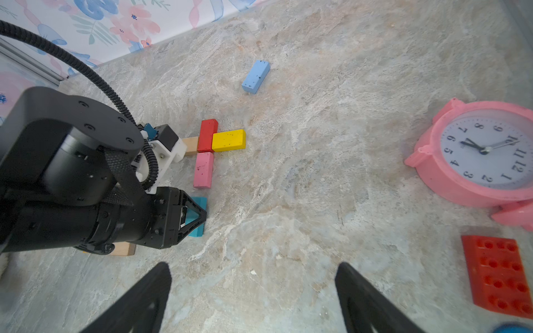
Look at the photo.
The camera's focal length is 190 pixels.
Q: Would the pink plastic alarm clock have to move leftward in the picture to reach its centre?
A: yes
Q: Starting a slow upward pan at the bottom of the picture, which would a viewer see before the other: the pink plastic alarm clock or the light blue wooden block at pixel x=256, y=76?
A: the pink plastic alarm clock
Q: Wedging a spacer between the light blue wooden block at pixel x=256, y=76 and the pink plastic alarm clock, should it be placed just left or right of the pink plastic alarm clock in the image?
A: left
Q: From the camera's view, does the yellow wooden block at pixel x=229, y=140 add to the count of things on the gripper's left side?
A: yes
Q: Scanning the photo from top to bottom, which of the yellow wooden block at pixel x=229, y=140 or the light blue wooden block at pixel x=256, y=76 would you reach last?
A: the yellow wooden block
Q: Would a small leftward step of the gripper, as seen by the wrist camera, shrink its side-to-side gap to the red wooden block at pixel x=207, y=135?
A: yes
